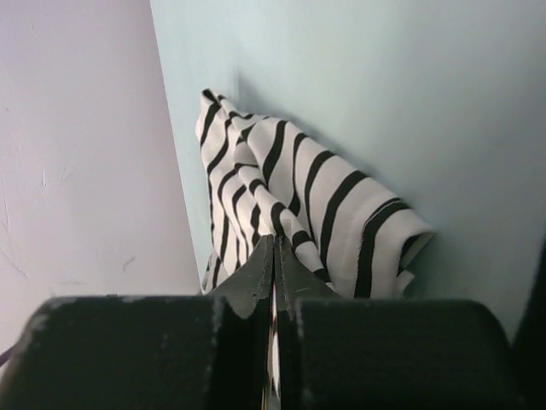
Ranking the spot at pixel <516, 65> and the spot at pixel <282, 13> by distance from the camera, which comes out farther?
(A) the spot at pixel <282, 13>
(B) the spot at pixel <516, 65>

(A) the spot at pixel <282, 13>

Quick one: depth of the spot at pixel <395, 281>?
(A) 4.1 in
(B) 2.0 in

(A) 4.1 in

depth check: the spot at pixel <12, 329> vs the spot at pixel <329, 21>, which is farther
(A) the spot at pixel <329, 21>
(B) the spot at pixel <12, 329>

(B) the spot at pixel <12, 329>

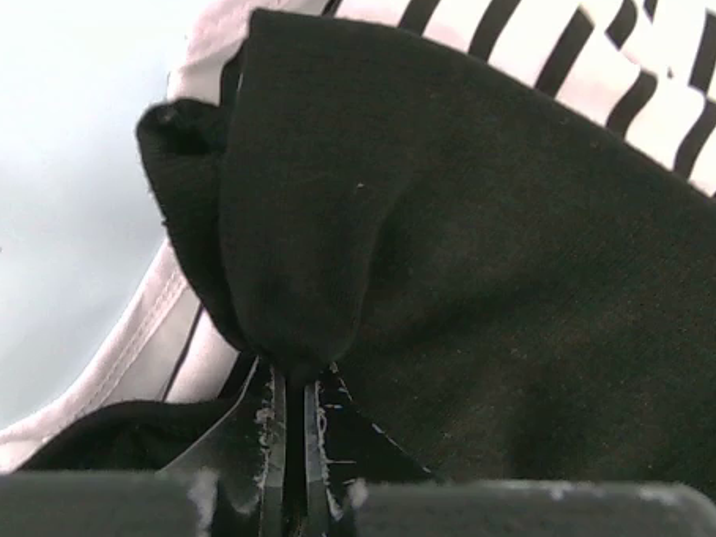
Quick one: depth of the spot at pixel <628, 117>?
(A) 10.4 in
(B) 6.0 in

(B) 6.0 in

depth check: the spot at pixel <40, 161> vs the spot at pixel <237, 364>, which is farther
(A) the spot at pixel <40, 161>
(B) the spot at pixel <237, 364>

(B) the spot at pixel <237, 364>

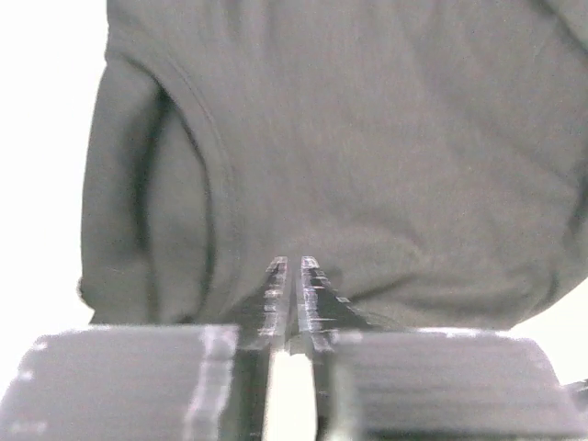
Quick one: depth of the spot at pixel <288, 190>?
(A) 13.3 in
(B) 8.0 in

(B) 8.0 in

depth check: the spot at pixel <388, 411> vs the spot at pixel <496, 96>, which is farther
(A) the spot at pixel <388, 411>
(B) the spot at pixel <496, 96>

(B) the spot at pixel <496, 96>

